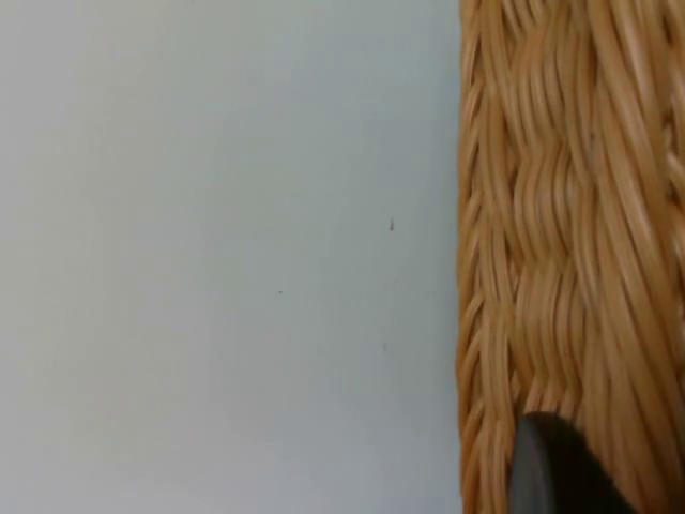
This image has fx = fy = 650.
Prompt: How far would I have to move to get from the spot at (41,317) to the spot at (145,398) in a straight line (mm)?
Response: Roughly 47 millimetres.

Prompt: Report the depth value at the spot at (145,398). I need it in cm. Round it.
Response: Its depth is about 25 centimetres.

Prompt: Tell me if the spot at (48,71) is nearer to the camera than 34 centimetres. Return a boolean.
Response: true

